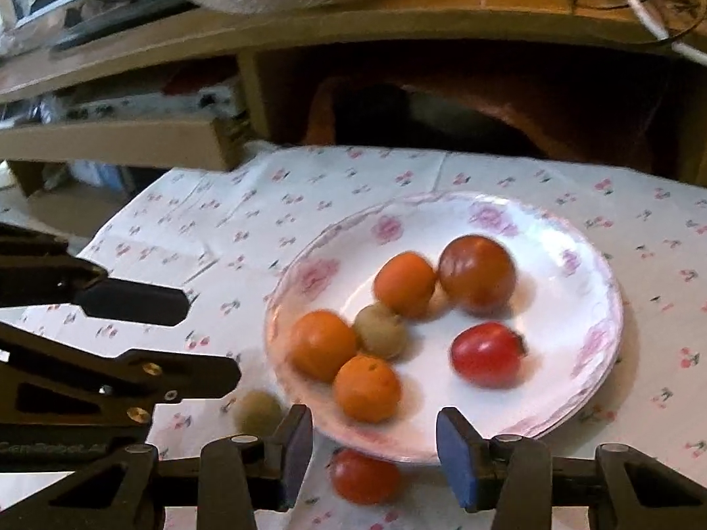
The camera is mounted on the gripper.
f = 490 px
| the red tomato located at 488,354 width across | 3.4 cm |
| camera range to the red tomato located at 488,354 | 21.8 cm |
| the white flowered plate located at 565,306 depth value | 25.1 cm |
